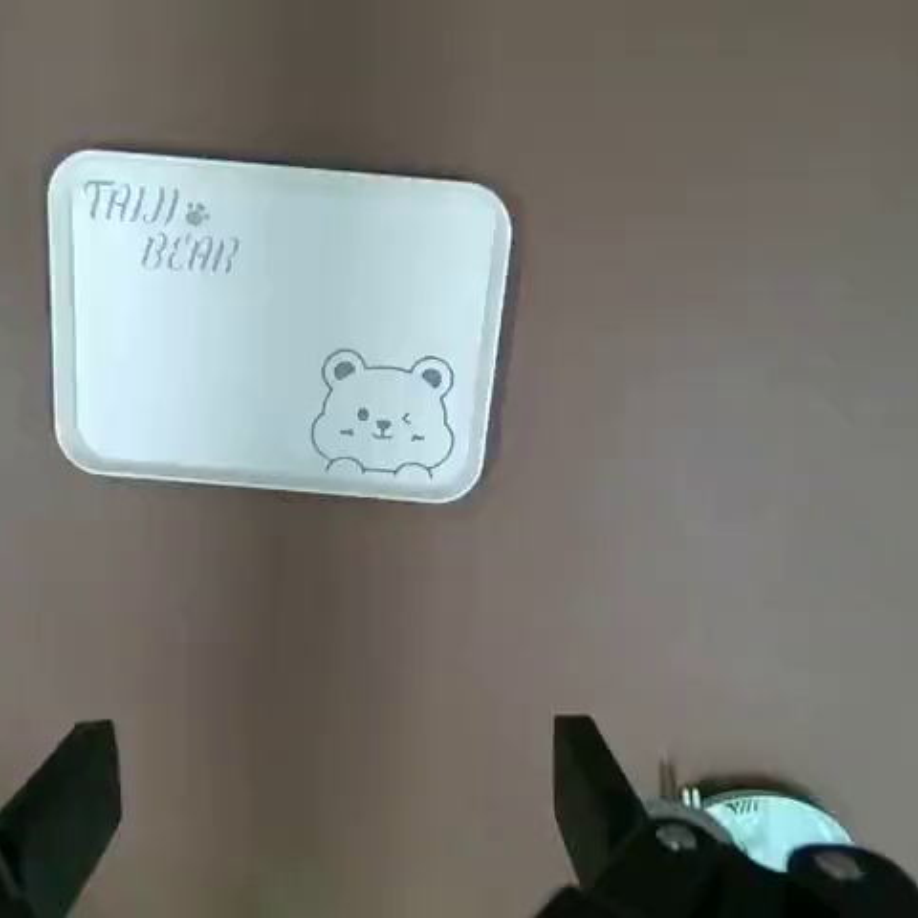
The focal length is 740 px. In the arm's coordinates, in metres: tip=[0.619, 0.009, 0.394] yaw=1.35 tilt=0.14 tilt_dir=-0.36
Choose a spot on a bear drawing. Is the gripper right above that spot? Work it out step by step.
Bear drawing: at (383, 421)
Spot straight below the gripper: (382, 402)
Offset right in the picture ≈ 0.000 m
Offset up in the picture ≈ -0.013 m
Picture right, in the arm's axes = (cos(yaw), sin(yaw)) = (cos(1.35), sin(1.35)) = (0.219, 0.976)
Picture up, in the arm's axes = (-sin(yaw), cos(yaw)) = (-0.976, 0.219)
Move = offset right × picture right + offset up × picture up = 0.000 × (0.219, 0.976) + (-0.013) × (-0.976, 0.219) = (0.013, -0.003) m
Target = tip + move = (0.619, 0.009) + (0.013, -0.003) = (0.632, 0.006) m
Distance to move = √(0.013² + (-0.003)²) = 0.013 m
Lined up (within 0.02 m)? 0.013 < 0.02, so yes
